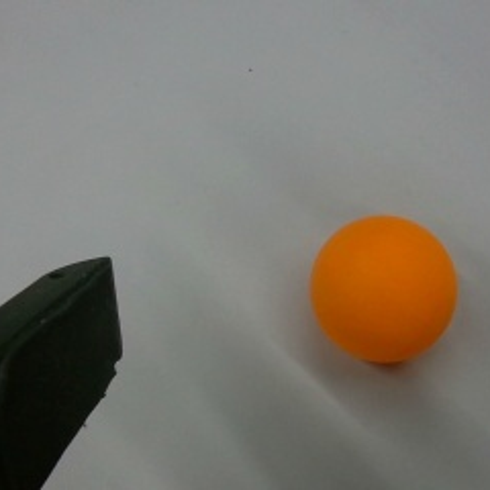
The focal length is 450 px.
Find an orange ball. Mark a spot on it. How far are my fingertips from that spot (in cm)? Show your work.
Where the fingertips would meet: at (330, 270), depth ≈ 11.2 cm
Orange ball: at (384, 286), depth ≈ 10.7 cm
Ahead = object depth - fingertip depth = 10.7 - 11.2 = -0.5 cm
Right of the fingertips ≈ 1.3 cm
Down from the fingertips ≈ 0.4 cm
Straight-line distance = √(ahead² + right² + down²) = √((-0.5)² + 1.3² + 0.4²) = 1.4 cm
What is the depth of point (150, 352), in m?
0.134
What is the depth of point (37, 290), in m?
0.072
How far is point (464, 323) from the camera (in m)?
0.139
